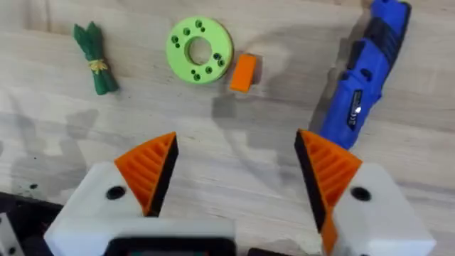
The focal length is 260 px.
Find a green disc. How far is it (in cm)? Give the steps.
Pixel: (196, 27)
Edge pixels: (199, 16), (199, 83)
Apparent size = 83 − 16 = 67 px
Actual size ≈ 8.6 cm
Distance = focal length × actual size ÷ apparent size = 260 × 8.6 ÷ 67 = 33.4 cm
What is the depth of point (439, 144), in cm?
35.6
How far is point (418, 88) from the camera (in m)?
0.342
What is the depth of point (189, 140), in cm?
39.8
